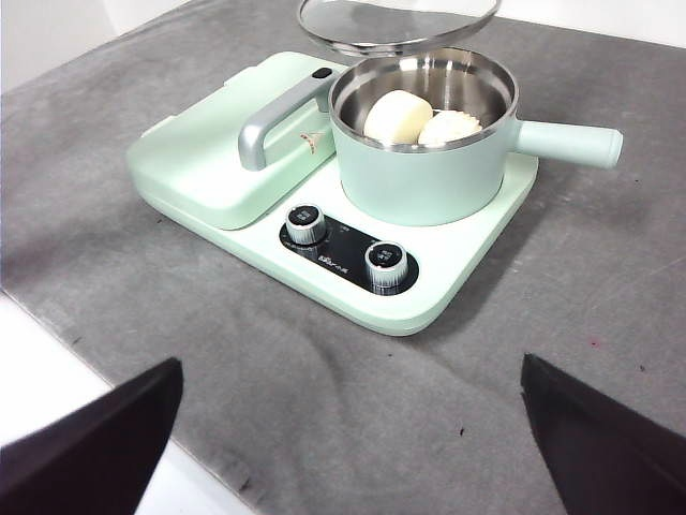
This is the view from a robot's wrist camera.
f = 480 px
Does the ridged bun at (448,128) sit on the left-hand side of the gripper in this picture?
No.
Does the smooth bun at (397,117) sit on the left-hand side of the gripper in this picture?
No.
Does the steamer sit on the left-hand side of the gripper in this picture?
No.
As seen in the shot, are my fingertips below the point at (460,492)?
No.
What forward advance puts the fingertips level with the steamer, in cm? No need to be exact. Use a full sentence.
Depth-wise, along the approach, the steamer lies in front of the fingers by 26 centimeters.
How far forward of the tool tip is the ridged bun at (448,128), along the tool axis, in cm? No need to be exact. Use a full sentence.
Projected onto the approach axis, the distance from the fingertips to the ridged bun at (448,128) comes to 30 centimeters.
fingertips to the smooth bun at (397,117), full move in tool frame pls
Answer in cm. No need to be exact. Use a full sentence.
Using the gripper's own axes, the move from the fingertips to the smooth bun at (397,117) is 4 centimeters to the right, 3 centimeters up and 32 centimeters forward.
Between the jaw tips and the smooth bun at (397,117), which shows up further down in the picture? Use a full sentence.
The jaw tips are further down in the picture.
